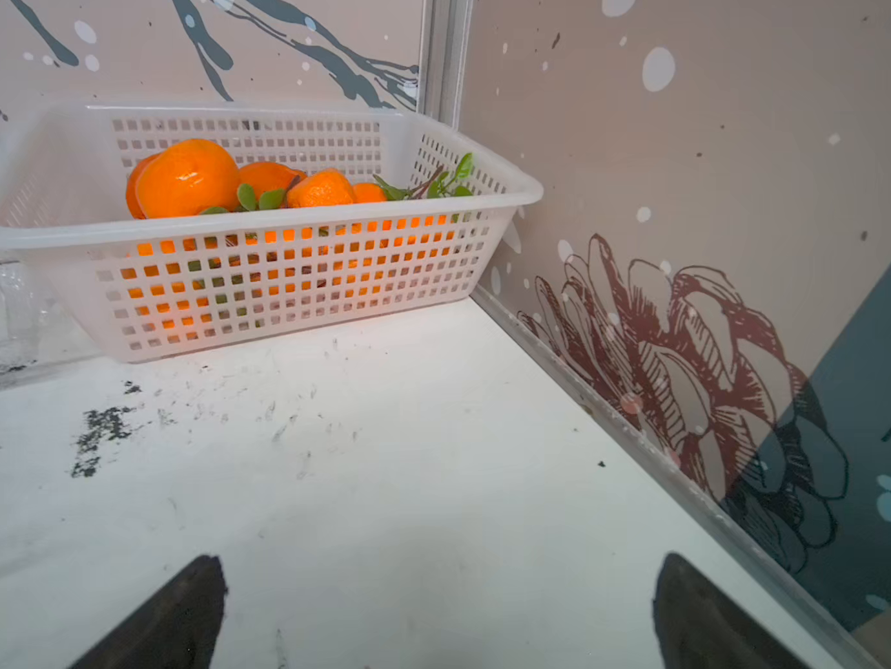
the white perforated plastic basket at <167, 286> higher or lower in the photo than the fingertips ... higher
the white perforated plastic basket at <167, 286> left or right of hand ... left
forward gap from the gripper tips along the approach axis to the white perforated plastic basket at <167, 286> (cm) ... 16.9
